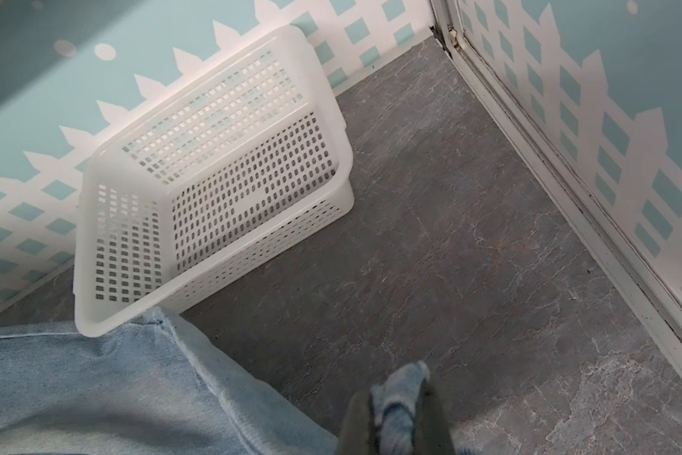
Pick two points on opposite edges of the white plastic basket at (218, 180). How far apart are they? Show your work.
Physical size ≈ 35.0 cm
Opposite edges: (75, 262), (337, 105)
Apparent size = sqrt((337 - 75)^2 + (262 - 105)^2) = 305 px
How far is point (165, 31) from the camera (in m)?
0.48
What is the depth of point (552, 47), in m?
0.35
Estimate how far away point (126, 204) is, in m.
0.56
